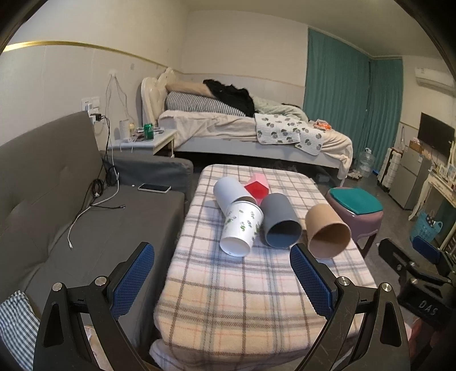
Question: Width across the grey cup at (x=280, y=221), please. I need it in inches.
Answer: 2.6 inches

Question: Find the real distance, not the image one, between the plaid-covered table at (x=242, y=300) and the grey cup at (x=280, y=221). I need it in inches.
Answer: 5.6 inches

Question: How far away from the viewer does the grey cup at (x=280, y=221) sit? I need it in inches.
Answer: 11.0 inches

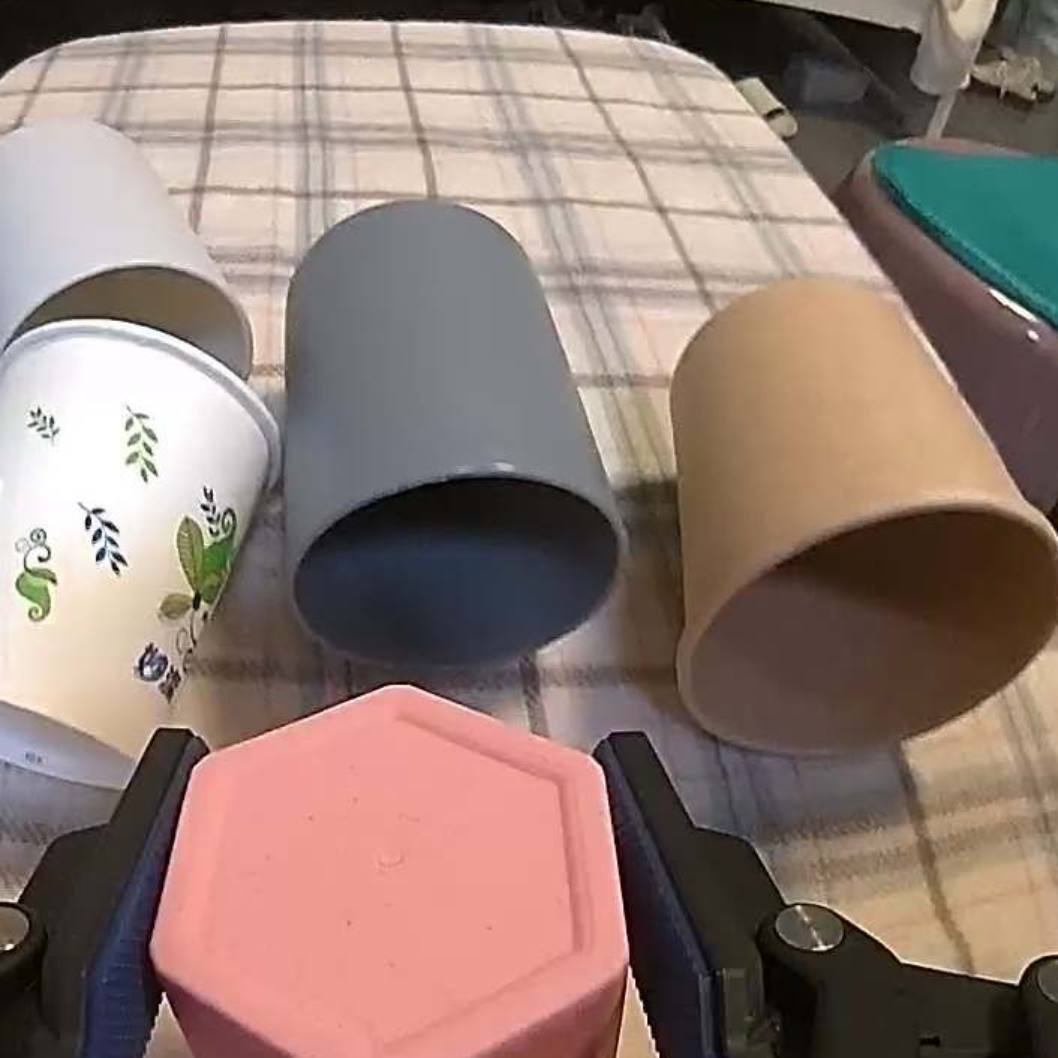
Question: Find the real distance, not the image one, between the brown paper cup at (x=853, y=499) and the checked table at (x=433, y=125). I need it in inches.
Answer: 11.5 inches

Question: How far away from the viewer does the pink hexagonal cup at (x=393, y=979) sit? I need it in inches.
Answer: 3.1 inches

